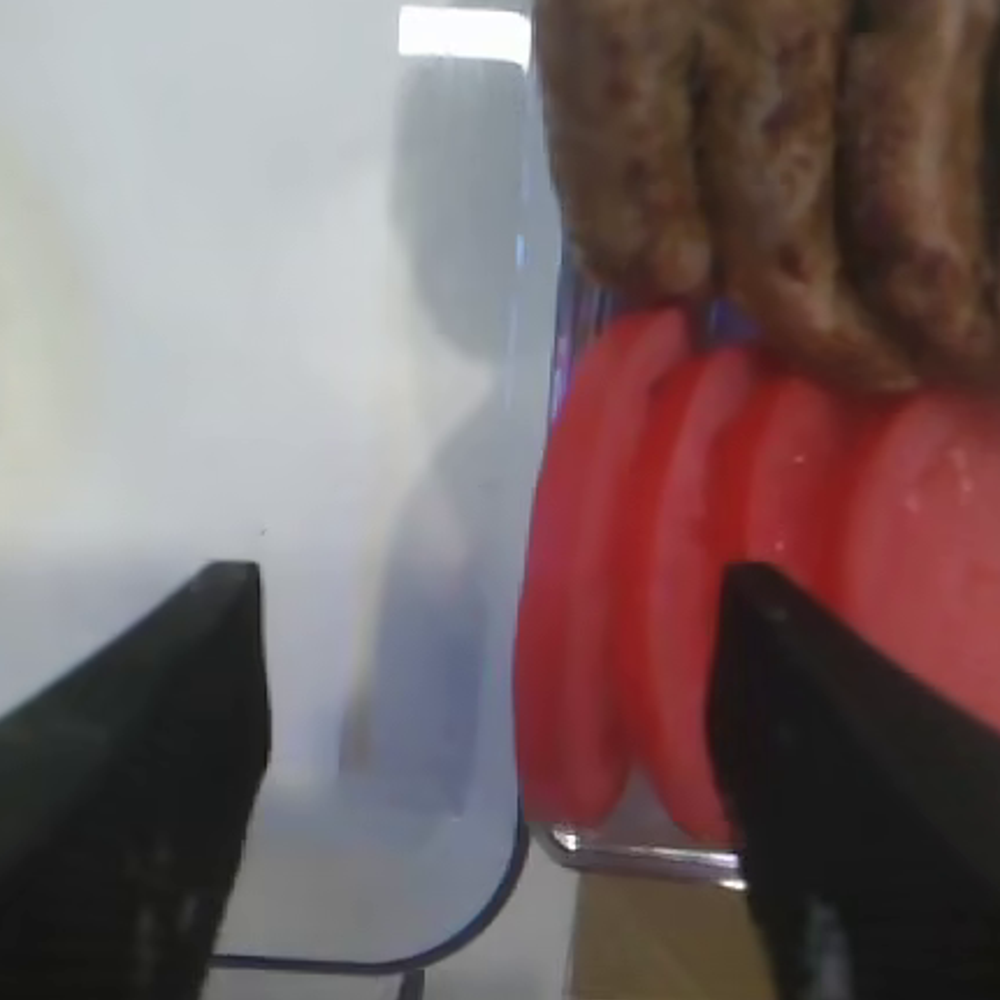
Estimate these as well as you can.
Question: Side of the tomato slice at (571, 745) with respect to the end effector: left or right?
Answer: right

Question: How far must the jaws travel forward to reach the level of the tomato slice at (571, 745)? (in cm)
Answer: roughly 2.5 cm

